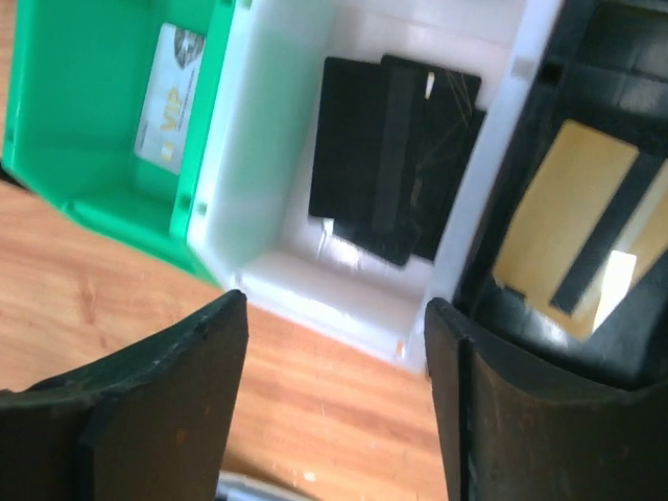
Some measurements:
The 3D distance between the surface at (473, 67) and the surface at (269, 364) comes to 21.7 cm.
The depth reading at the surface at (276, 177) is 24.7 cm.
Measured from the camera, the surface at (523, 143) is 16.3 cm away.
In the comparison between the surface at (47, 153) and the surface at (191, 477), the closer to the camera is the surface at (191, 477).
